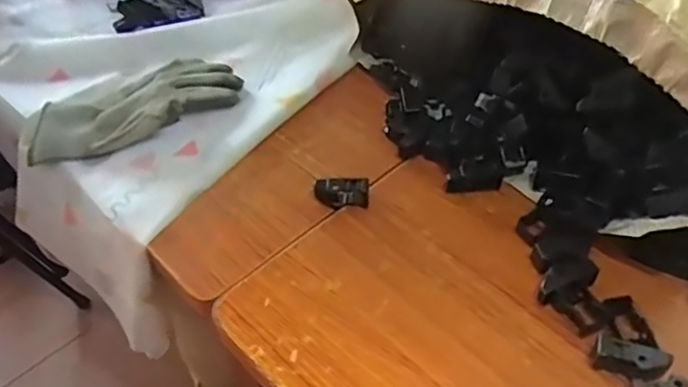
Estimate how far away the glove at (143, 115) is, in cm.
64.1
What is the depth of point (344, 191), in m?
0.543
